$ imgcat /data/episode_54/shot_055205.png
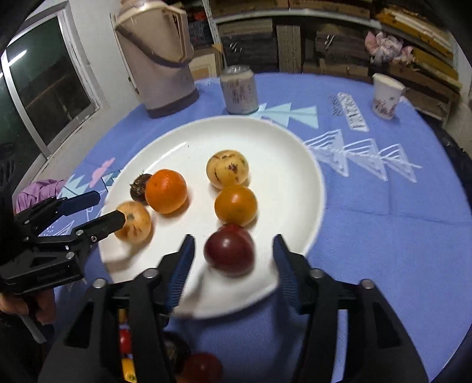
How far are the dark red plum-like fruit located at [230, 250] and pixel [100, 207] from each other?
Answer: 252 millimetres.
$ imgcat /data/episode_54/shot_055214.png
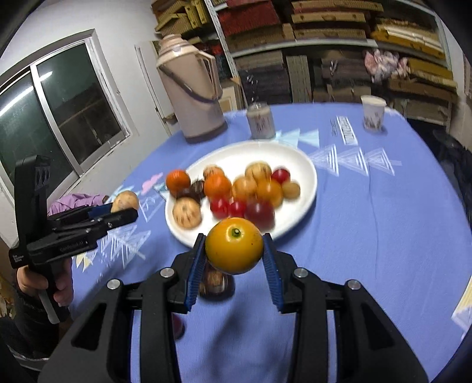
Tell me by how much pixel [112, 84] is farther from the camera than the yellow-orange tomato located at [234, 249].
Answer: 931 millimetres.
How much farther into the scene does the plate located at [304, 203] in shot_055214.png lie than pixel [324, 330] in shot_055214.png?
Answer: 189 millimetres.
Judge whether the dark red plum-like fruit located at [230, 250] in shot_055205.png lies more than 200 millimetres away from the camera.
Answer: Nope.
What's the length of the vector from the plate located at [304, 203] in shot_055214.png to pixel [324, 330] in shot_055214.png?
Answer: 202 millimetres.
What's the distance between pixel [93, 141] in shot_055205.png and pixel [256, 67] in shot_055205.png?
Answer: 1317 millimetres.
